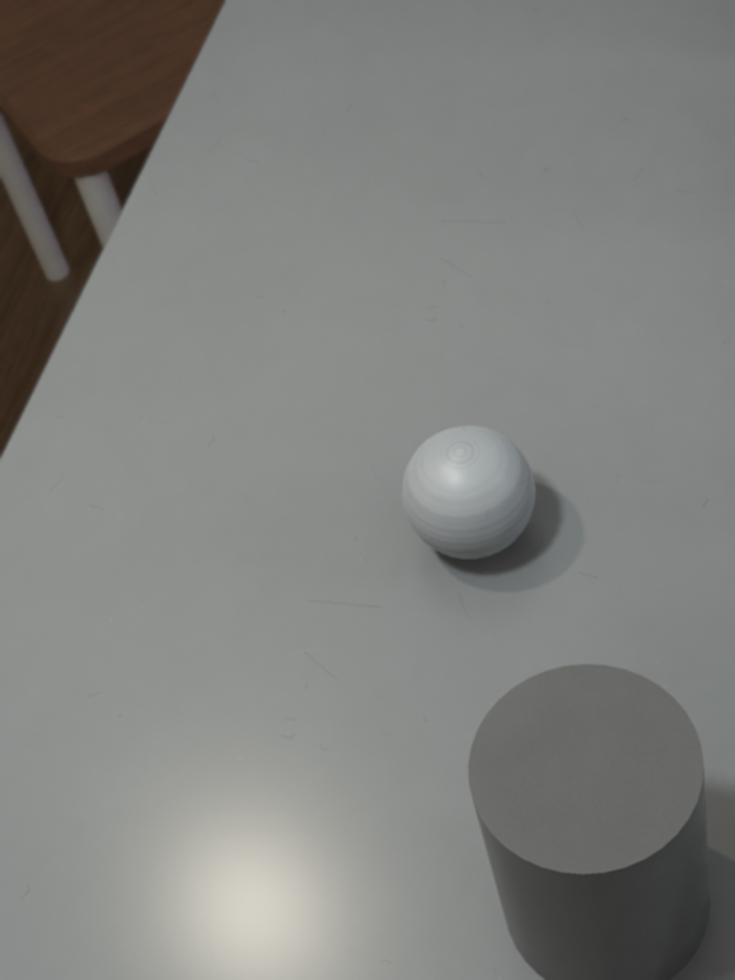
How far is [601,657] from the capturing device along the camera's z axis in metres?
0.55

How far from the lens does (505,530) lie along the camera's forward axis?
556mm

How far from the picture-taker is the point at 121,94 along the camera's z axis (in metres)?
1.52

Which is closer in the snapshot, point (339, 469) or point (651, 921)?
point (651, 921)

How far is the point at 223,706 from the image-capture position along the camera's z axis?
563 millimetres

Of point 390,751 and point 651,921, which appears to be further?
point 390,751

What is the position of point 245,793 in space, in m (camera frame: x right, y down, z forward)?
(-0.037, 0.093, 0.543)

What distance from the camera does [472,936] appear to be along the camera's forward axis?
0.50 meters

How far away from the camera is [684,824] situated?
0.42 metres

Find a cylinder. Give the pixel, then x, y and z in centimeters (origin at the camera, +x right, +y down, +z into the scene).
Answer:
(594, 823), at (5.5, 8.1, 42.9)

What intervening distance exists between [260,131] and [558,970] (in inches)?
15.10

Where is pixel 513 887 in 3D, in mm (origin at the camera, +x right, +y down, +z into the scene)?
(37, 101, 450)

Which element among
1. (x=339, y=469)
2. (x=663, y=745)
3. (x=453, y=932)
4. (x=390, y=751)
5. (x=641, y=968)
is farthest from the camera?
(x=339, y=469)

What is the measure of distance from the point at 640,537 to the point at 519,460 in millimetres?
50

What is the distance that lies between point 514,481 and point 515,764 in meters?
0.13

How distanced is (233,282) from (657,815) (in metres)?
0.32

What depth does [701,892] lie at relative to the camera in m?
0.47

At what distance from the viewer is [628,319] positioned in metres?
0.63
